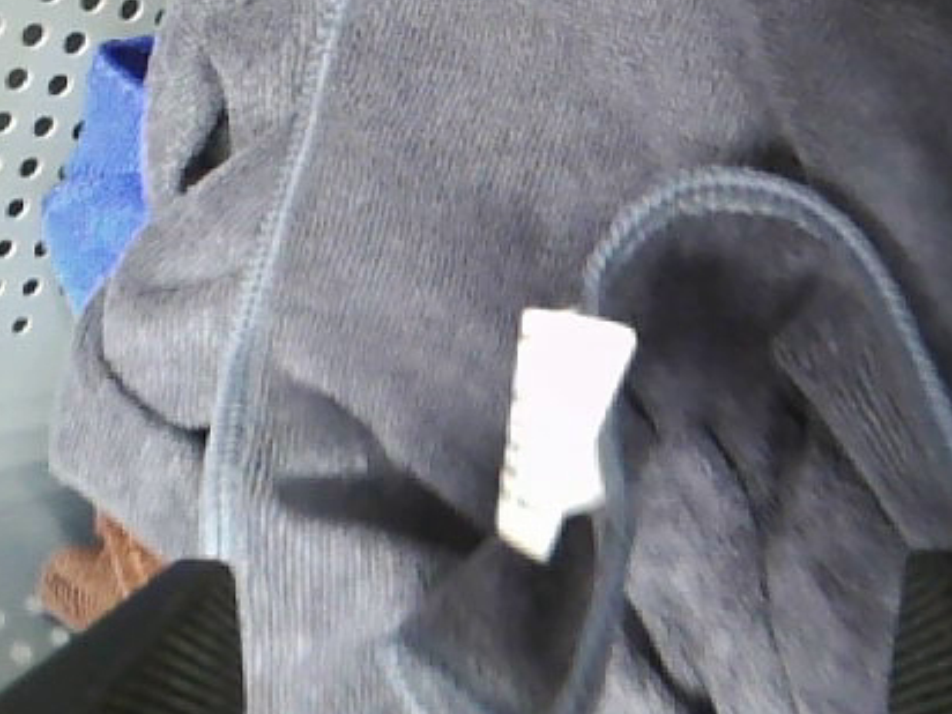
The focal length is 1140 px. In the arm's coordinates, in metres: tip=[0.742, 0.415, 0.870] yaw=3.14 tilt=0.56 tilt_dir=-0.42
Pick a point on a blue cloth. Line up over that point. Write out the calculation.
Blue cloth: pixel (107, 172)
Going straight down, the gripper lands at: (766, 491)
Error right in the picture ≈ -0.158 m
Error up in the picture ≈ 0.046 m
Picture right, in the arm's axes = (cos(yaw), sin(yaw)) = (cos(3.14), sin(3.14)) = (-1.000, 0.002)
Picture up, in the arm's axes = (-sin(yaw), cos(yaw)) = (-0.002, -1.000)
Move = error right * picture right + error up * picture up = -0.158 * (-1.000, 0.002) + 0.046 * (-0.002, -1.000) = (0.158, -0.046) m
Target = tip + move = (0.742, 0.415) + (0.158, -0.046) = (0.900, 0.369) m
Length of the move = sqrt(0.158^2 + (-0.046)^2) = 0.165 m
Lined up before the move (within 0.02 m)? 0.165 >= 0.02, so no
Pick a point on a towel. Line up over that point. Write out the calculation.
Towel: pixel (521, 137)
Going straight down, the gripper lands at: (766, 491)
Error right in the picture ≈ -0.050 m
Error up in the picture ≈ 0.054 m
Picture right, in the arm's axes = (cos(yaw), sin(yaw)) = (cos(3.14), sin(3.14)) = (-1.000, 0.002)
Picture up, in the arm's axes = (-sin(yaw), cos(yaw)) = (-0.002, -1.000)
Move = error right * picture right + error up * picture up = -0.050 * (-1.000, 0.002) + 0.054 * (-0.002, -1.000) = (0.050, -0.054) m
Target = tip + move = (0.742, 0.415) + (0.050, -0.054) = (0.792, 0.361) m
Length of the move = sqrt(0.050^2 + (-0.054)^2) = 0.074 m
Lined up before the move (within 0.02 m)? 0.074 >= 0.02, so no
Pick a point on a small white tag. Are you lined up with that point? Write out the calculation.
Small white tag: pixel (560, 421)
Going straight down, the gripper lands at: (766, 491)
Error right in the picture ≈ -0.008 m
Error up in the picture ≈ 0.020 m
Picture right, in the arm's axes = (cos(yaw), sin(yaw)) = (cos(3.14), sin(3.14)) = (-1.000, 0.002)
Picture up, in the arm's axes = (-sin(yaw), cos(yaw)) = (-0.002, -1.000)
Move = error right * picture right + error up * picture up = -0.008 * (-1.000, 0.002) + 0.020 * (-0.002, -1.000) = (0.008, -0.020) m
Target = tip + move = (0.742, 0.415) + (0.008, -0.020) = (0.750, 0.395) m
Length of the move = sqrt(0.008^2 + (-0.020)^2) = 0.022 m
Lined up (within 0.02 m)? 0.022 >= 0.02, so no
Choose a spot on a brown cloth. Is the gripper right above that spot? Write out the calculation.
Brown cloth: pixel (98, 576)
Going straight down, the gripper lands at: (766, 491)
Error right in the picture ≈ -0.139 m
Error up in the picture ≈ -0.037 m
Picture right, in the arm's axes = (cos(yaw), sin(yaw)) = (cos(3.14), sin(3.14)) = (-1.000, 0.002)
Picture up, in the arm's axes = (-sin(yaw), cos(yaw)) = (-0.002, -1.000)
Move = error right * picture right + error up * picture up = -0.139 * (-1.000, 0.002) + (-0.037) * (-0.002, -1.000) = (0.139, 0.037) m
Target = tip + move = (0.742, 0.415) + (0.139, 0.037) = (0.881, 0.452) m
Length of the move = sqrt(0.139^2 + 0.037^2) = 0.144 m
Lined up (within 0.02 m)? 0.144 >= 0.02, so no
